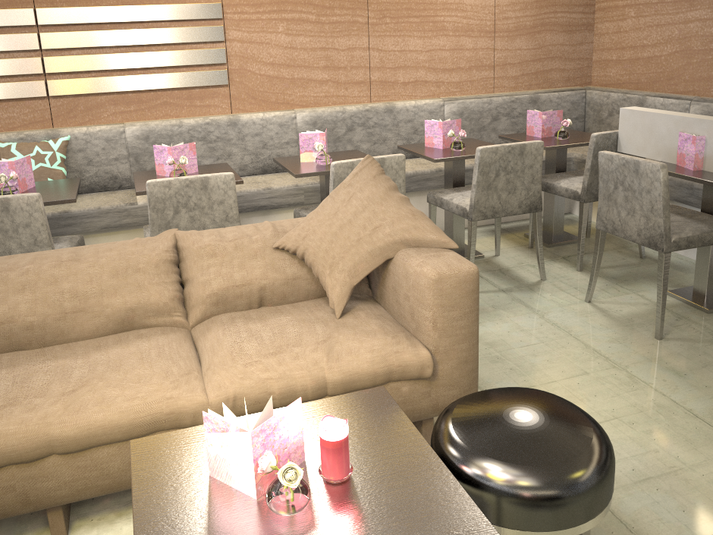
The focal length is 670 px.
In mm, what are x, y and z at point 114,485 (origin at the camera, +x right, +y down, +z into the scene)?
(-666, 595, 1890)

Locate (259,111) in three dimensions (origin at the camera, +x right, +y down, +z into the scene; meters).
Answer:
(-0.62, -0.99, 4.21)

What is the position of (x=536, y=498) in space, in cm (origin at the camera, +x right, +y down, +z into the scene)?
(37, 48, 145)

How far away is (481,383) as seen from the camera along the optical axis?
2649 mm

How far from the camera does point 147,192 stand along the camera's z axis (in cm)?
281

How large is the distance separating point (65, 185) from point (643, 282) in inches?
118

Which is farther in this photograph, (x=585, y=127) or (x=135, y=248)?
(x=585, y=127)

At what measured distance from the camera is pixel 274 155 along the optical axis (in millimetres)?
4263

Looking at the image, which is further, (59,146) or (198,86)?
(198,86)

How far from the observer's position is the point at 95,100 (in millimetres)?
3969

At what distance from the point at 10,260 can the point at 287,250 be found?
92cm

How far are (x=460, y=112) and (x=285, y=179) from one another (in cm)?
138

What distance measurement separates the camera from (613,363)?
276 cm

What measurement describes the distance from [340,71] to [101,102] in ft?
5.06

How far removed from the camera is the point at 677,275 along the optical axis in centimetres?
362

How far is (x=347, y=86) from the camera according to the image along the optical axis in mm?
4464

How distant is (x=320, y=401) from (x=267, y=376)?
257 mm

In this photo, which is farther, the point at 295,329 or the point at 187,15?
the point at 187,15

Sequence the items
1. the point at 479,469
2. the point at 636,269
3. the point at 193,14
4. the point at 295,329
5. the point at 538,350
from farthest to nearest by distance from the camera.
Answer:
the point at 193,14, the point at 636,269, the point at 538,350, the point at 295,329, the point at 479,469

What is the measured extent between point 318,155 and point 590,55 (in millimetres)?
2698

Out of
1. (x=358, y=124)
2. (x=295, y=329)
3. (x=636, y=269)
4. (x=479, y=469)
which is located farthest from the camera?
(x=358, y=124)

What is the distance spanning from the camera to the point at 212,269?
231cm

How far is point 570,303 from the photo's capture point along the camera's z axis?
3327mm
